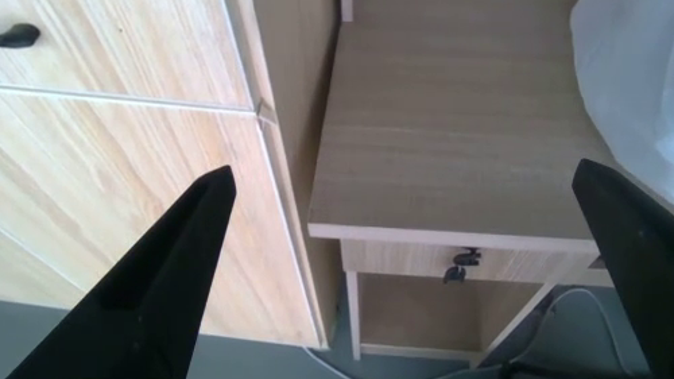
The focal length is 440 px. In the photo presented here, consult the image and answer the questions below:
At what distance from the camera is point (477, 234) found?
43.0 cm

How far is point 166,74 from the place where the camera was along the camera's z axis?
0.364 meters

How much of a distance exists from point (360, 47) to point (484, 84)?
172 mm

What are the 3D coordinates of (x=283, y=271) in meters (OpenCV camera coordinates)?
(-0.078, 0.123, 0.663)

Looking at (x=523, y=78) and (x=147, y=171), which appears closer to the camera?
(x=147, y=171)

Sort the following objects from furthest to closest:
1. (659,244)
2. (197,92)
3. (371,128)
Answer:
1. (371,128)
2. (197,92)
3. (659,244)

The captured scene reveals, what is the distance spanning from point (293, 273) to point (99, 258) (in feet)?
1.040

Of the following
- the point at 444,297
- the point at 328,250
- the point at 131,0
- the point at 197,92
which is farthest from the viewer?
the point at 444,297

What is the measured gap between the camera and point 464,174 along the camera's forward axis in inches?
18.63

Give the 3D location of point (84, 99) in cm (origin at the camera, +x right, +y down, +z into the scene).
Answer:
(-22.4, -8.0, 40.5)

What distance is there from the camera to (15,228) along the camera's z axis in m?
0.675

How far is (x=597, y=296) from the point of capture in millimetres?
1110

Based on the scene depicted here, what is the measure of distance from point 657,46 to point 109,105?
1.737ft

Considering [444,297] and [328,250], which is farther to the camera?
[444,297]

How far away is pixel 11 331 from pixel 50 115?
1080 mm

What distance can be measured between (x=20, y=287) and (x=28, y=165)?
1.931ft

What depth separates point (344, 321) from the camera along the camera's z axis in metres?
1.106

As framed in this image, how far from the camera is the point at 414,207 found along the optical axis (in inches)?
17.76

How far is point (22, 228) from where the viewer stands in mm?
670

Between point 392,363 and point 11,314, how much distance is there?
104.9cm

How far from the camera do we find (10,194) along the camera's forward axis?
1.914ft

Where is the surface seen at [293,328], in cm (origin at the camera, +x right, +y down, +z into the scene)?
(-8.8, 28.6, 90.8)

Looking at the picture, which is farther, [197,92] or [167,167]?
[167,167]
